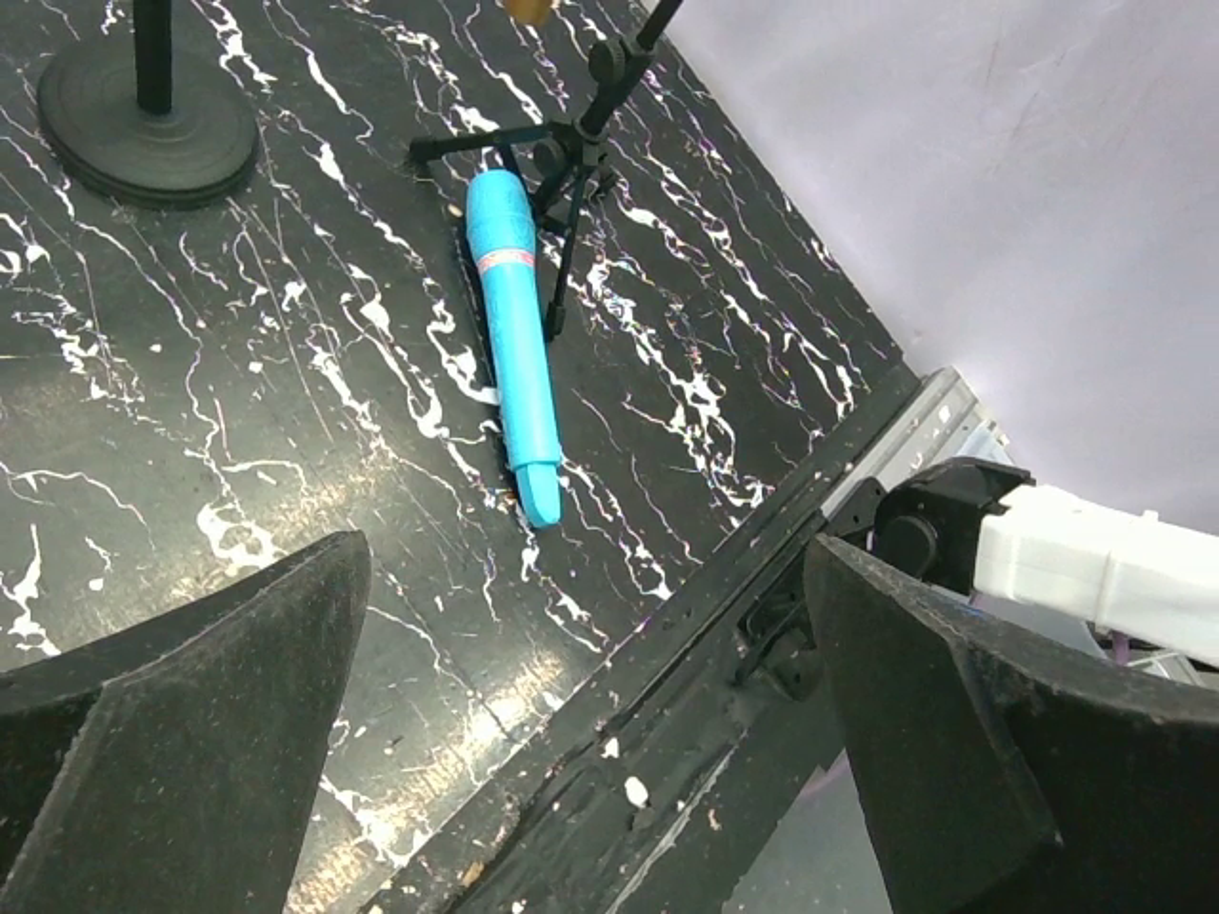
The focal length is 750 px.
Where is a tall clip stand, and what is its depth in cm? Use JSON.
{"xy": [568, 147], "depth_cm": 46.1}
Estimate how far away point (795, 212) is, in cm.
69.6
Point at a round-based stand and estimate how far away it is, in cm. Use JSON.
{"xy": [187, 157], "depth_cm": 41.6}
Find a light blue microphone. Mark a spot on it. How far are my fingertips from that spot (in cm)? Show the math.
Where the fingertips would meet: at (586, 554), depth ≈ 14.9 cm
Light blue microphone: at (501, 233), depth ≈ 47.5 cm
Forward = object depth - fingertip depth = 47.5 - 14.9 = 32.6 cm
Right of the fingertips ≈ -5.8 cm
Down from the fingertips ≈ -16.5 cm
Distance = √(forward² + right² + down²) = √(32.6² + (-5.8)² + (-16.5)²) = 37.0 cm
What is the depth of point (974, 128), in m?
0.588
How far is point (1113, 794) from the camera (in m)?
0.063
